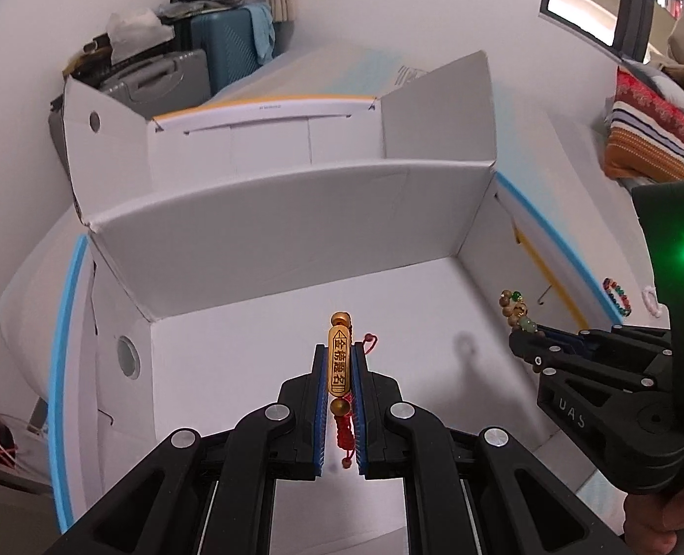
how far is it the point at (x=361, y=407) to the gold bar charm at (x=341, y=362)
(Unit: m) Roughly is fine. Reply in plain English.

Best guess: 0.03 m.

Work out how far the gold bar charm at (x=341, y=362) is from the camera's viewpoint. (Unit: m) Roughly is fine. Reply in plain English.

I'd estimate 0.11 m.

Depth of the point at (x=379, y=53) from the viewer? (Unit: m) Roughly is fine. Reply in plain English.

The camera is 0.93 m from the point at (x=379, y=53).

